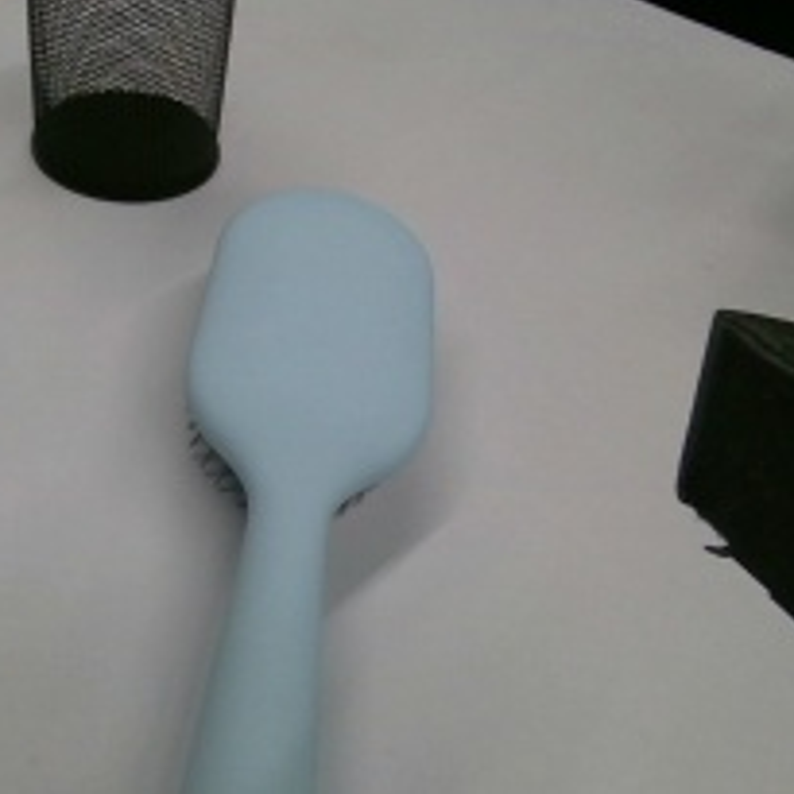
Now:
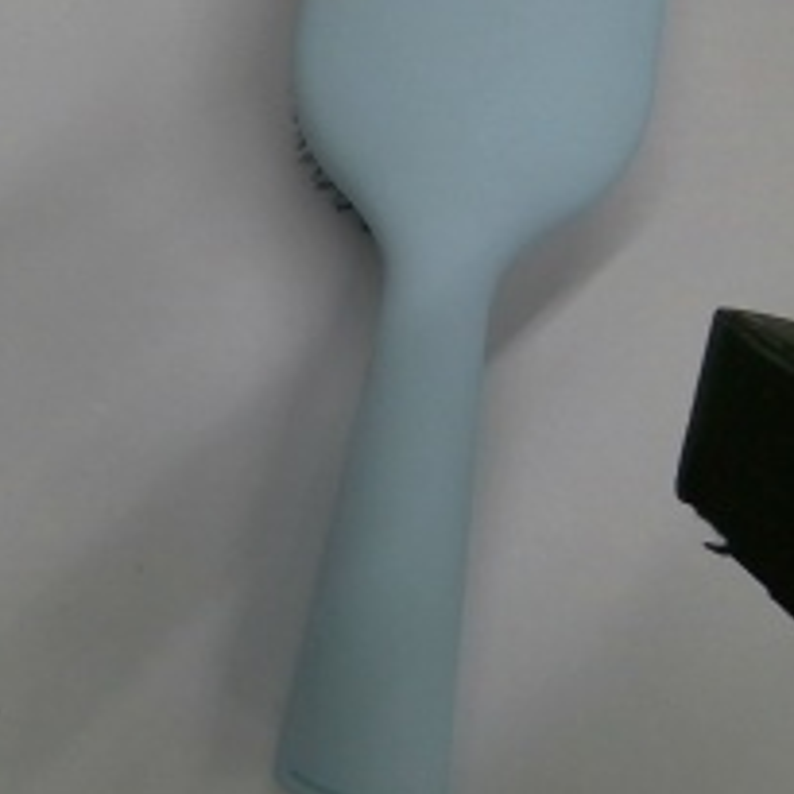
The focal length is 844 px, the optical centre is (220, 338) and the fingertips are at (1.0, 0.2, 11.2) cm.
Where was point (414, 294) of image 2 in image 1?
[269, 514]
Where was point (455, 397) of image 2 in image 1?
[300, 588]
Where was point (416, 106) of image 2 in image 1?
[270, 390]
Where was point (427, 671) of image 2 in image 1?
out of view
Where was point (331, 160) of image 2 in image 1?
[209, 426]
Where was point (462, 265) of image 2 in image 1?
[308, 495]
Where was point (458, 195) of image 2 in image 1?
[301, 447]
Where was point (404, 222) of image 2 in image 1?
[265, 466]
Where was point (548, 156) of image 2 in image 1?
[362, 425]
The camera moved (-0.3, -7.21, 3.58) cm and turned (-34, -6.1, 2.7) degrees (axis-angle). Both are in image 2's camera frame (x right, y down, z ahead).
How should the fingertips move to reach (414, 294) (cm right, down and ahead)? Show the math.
Match in image 1: (269, 514)
Lens distortion: small
Without the rotation = (269, 514) rotated by (34, 6.1, -2.7) degrees = (365, -13)
Parallax in y = -13 - 294 = -307 px
Pixels from centre = -13 - 338 = -351 px
Depth = (focal length * move down - pixels from centre * move ahead) / parallax = (844 * (-7.21) - (-351) * 3.58) / (-307) = (-6085.24 - (-1256.58)) / (-307) = -4828.66 / (-307) = 15.7 cm
Right of the camera = (x - centre x) * depth / focal length = (414 - 220) * 15.7 / 844 = 3.6 cm
Down from the camera = (y - centre y) * depth / focal length = (294 - 338) * 15.7 / 844 = -0.8 cm
Offset = (right, down, depth) - fingertips = (3.6, -0.8, 15.7) - (1.0, 0.2, 11.2) = (2.6, -1.0, 4.5) cm
Would the fingertips close on that exact spot? no
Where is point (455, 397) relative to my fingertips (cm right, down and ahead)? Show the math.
Match in image 1: (300, 588)
Lens distortion: small
Without the rotation = (300, 588) rotated by (34, 6.1, -2.7) degrees = (395, 65)
Parallax in y = 65 - 397 = -332 px
Pixels from centre = 65 - 338 = -273 px
Depth = (focal length * move down - pixels from centre * move ahead) / parallax = (844 * (-7.21) - (-273) * 3.58) / (-332) = (-6085.24 - (-977.34)) / (-332) = -5107.9 / (-332) = 15.4 cm
Right of the camera = (x - centre x) * depth / focal length = (455 - 220) * 15.4 / 844 = 4.3 cm
Down from the camera = (y - centre y) * depth / focal length = (397 - 338) * 15.4 / 844 = 1.1 cm
Offset = (right, down, depth) - fingertips = (4.3, 1.1, 15.4) - (1.0, 0.2, 11.2) = (3.3, 0.9, 4.2) cm
Would the fingertips close on that exact spot? no
